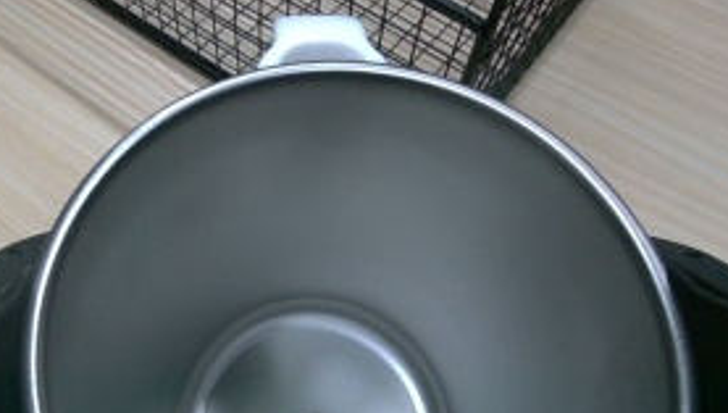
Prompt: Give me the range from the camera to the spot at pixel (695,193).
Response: 10.9 inches.

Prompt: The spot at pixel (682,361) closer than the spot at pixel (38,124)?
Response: Yes.

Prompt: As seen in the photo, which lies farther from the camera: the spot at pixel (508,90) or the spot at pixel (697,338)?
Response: The spot at pixel (508,90).

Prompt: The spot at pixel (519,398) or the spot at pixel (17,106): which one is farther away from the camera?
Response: The spot at pixel (17,106).

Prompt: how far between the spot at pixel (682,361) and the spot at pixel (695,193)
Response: 9.2 inches.

